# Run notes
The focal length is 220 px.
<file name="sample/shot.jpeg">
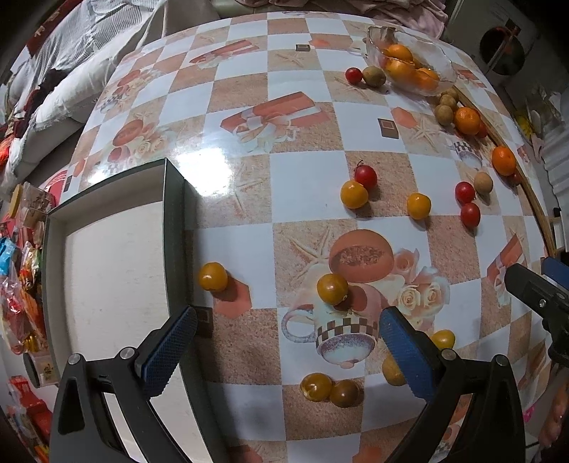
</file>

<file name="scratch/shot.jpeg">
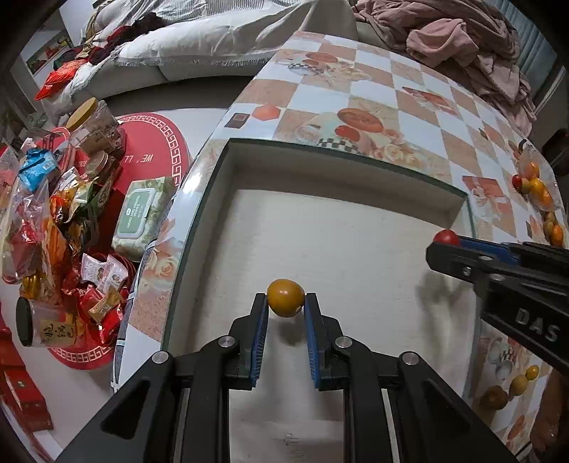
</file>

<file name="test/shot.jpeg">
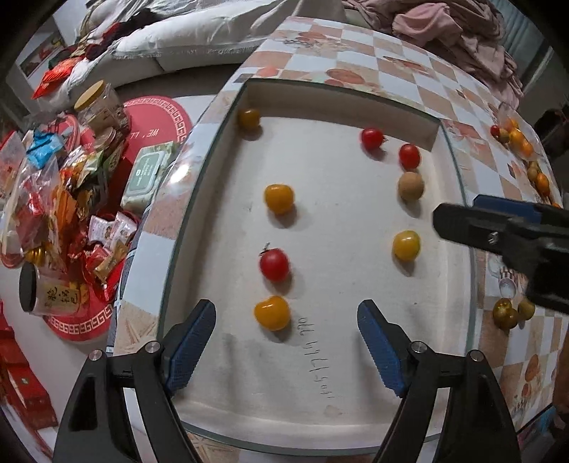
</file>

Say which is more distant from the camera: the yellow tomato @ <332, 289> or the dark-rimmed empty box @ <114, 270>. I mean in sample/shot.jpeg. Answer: the dark-rimmed empty box
